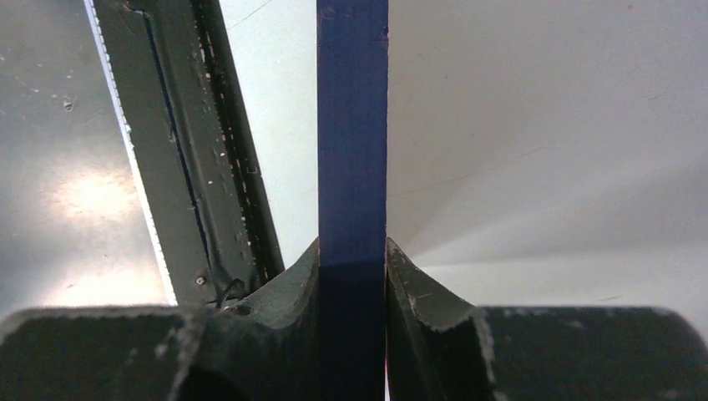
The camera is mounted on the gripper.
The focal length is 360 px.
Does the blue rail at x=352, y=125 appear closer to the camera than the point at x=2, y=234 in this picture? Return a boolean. True
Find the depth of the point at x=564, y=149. 41.9 centimetres.
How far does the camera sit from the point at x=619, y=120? 41.0 centimetres.
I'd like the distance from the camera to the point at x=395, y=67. 41.7 centimetres.
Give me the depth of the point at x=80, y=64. 44.2 centimetres.
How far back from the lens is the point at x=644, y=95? 40.5 centimetres.
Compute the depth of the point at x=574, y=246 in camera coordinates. 43.3 centimetres.
